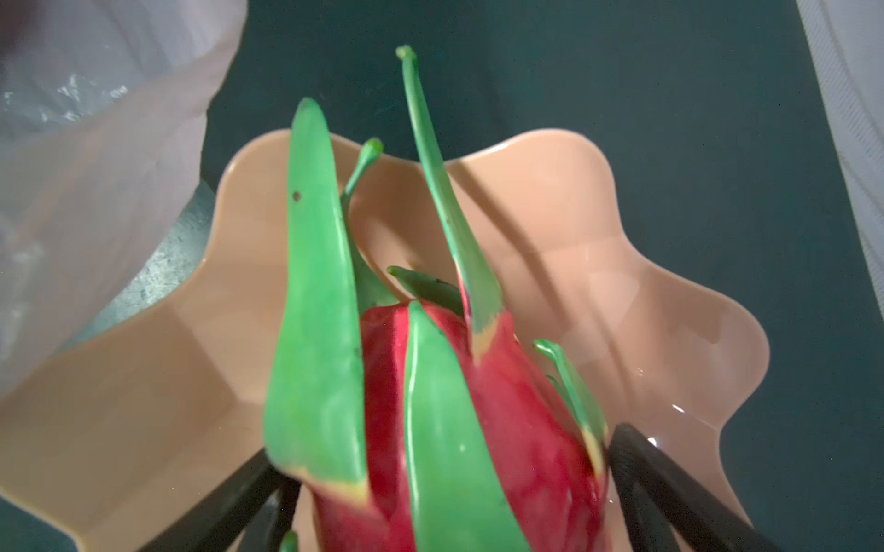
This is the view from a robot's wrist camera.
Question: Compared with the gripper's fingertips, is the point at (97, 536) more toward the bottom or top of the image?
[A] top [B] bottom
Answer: B

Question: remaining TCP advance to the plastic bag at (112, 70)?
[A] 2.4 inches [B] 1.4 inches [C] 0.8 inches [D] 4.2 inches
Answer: D

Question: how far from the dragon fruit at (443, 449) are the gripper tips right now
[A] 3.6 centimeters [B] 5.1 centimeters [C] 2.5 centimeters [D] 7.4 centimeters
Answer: A

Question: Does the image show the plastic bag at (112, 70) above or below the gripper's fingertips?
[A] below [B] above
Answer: B

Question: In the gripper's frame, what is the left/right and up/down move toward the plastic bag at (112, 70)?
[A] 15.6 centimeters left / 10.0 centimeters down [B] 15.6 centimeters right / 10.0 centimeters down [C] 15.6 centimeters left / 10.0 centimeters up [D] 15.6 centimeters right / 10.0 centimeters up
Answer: C

